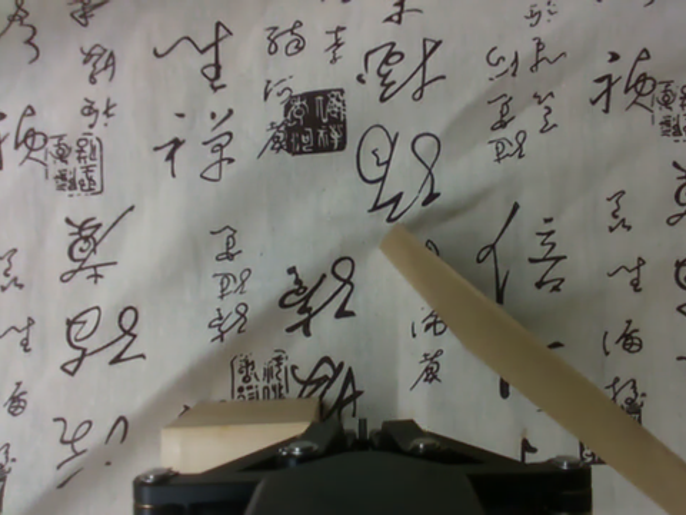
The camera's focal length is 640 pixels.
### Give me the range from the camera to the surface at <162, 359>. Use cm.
Roughly 31 cm

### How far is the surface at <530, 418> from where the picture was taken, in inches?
Roughly 12 in

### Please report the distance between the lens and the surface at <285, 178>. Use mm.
Roughly 317 mm

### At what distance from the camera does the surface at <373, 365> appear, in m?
Roughly 0.31 m

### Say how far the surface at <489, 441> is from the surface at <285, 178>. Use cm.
Roughly 16 cm

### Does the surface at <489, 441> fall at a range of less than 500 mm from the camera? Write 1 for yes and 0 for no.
1

